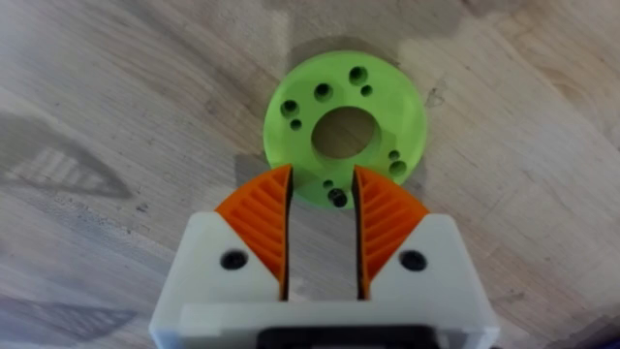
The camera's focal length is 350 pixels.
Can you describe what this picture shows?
A gripper with white mounts and ridged orange fingers is held over a light wood-grain surface, with its fingertips at the near edge of a green disc that has a large central hole and several smaller holes.
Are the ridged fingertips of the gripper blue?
No, the ridged fingertips are orange.
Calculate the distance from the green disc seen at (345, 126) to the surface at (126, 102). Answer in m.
0.125
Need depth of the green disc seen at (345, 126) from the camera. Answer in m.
0.210
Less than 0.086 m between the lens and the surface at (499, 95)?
no
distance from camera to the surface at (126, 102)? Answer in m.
0.198
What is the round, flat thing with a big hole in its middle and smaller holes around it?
It is a bright green disc or ring, which looks like a plate-like part with holes in it.
